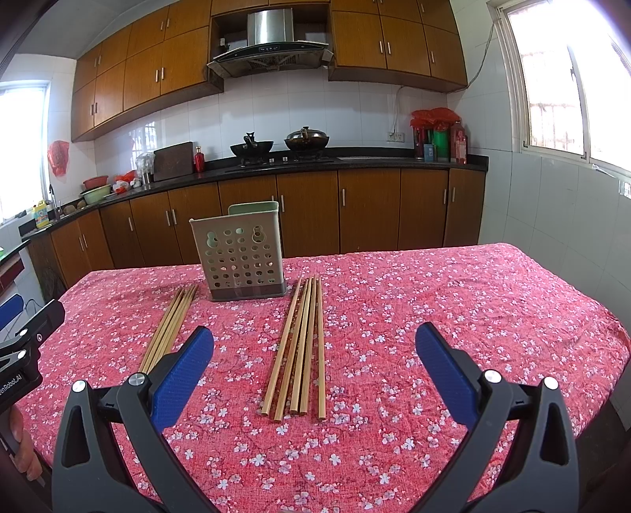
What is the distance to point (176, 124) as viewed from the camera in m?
1.700

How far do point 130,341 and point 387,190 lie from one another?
154.3 cm

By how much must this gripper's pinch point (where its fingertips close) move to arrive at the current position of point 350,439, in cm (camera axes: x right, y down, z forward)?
(3.0, 12.6, 4.1)

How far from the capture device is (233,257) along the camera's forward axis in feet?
1.162

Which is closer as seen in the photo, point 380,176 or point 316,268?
point 316,268

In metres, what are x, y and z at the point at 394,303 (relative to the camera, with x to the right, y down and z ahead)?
(0.122, 0.073, 0.358)

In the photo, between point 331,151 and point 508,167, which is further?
point 331,151

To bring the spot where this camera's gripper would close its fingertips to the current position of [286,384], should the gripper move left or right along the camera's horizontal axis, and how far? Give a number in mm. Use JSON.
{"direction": "left", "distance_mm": 32}

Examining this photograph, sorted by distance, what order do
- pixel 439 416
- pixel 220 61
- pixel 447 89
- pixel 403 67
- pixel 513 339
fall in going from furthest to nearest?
pixel 447 89 > pixel 403 67 > pixel 220 61 > pixel 513 339 > pixel 439 416

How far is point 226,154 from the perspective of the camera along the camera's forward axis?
185.7 centimetres

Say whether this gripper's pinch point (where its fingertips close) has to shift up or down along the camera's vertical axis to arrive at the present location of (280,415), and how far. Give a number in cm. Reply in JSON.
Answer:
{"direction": "down", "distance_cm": 11.5}

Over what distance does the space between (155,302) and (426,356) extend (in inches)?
17.50

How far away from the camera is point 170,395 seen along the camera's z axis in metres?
0.066

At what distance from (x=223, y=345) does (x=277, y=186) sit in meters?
1.293

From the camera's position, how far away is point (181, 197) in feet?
4.671

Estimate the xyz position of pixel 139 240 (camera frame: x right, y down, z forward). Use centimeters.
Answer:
(-135.9, -12.2, 151.9)

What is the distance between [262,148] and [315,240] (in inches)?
29.27

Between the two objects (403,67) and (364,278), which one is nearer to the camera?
(364,278)

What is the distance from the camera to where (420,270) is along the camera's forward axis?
1.457 feet

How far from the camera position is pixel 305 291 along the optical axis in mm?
396

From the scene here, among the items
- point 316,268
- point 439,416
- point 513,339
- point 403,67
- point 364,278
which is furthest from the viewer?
point 403,67

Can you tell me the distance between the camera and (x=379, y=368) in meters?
0.245

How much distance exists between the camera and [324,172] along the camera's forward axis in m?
1.435

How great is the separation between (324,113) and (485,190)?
1448 mm

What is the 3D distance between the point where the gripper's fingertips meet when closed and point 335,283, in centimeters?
29.5

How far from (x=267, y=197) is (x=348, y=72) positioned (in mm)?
1157

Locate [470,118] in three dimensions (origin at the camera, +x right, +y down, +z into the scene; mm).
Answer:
(1292, -1141, 1478)
